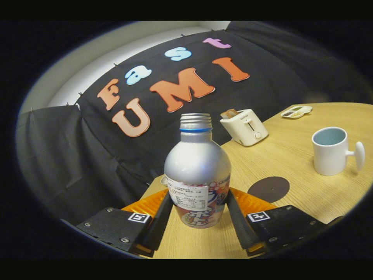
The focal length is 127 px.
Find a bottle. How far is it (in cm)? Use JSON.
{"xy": [197, 171], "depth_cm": 9.3}
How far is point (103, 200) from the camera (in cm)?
69.0
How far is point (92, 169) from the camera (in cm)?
75.0
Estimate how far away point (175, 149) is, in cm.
10.7
